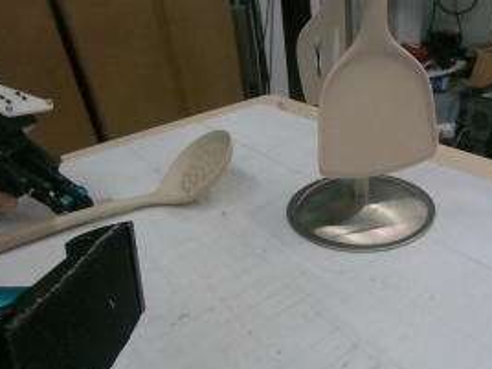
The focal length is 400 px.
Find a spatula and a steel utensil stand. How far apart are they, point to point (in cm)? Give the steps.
Spatula: at (377, 101), depth ≈ 30.2 cm
Steel utensil stand: at (362, 213), depth ≈ 38.8 cm
Offset in the image plane ≈ 8.4 cm
Depth offset = 38.8 - 30.2 = 8.6 cm
Distance = √(offset in the image plane² + depth offset²) = √(8.4² + 8.6²) = 12.0 cm
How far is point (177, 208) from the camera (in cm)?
44.5
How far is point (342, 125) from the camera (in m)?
0.308
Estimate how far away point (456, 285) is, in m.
0.304
